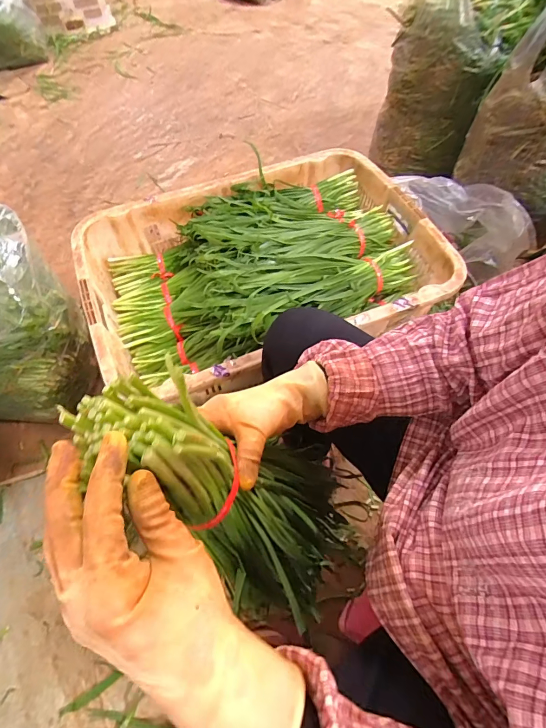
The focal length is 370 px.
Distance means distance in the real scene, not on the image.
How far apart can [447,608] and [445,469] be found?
13.7cm

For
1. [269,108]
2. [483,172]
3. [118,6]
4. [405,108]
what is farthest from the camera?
[118,6]

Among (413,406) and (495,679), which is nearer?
(495,679)

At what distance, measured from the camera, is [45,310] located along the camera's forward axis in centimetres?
69.9

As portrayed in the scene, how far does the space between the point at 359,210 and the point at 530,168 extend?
1.386 feet

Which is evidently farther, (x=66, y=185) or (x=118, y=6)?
(x=118, y=6)

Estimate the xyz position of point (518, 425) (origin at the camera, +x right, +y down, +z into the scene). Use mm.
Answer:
(196, 49, 296)

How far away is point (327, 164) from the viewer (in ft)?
2.771

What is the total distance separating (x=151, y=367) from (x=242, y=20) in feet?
7.157

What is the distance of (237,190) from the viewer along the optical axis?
0.808 metres

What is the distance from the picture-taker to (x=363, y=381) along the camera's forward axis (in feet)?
1.284

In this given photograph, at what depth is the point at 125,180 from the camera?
1360 millimetres

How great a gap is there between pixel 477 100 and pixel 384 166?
30.5 centimetres

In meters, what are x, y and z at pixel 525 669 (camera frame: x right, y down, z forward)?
(0.146, 0.178, 0.215)

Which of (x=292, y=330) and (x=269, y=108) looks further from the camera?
(x=269, y=108)

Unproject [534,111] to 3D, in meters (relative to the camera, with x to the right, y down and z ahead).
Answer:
(0.563, -0.544, 0.797)

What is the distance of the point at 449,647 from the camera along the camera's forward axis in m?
0.319

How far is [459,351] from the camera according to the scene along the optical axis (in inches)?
14.58

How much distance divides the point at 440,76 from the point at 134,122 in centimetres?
118.7

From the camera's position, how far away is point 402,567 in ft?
1.152

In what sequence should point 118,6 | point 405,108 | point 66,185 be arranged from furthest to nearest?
point 118,6 → point 66,185 → point 405,108

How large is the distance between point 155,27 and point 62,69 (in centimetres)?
58.7

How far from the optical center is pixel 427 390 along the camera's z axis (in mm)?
396
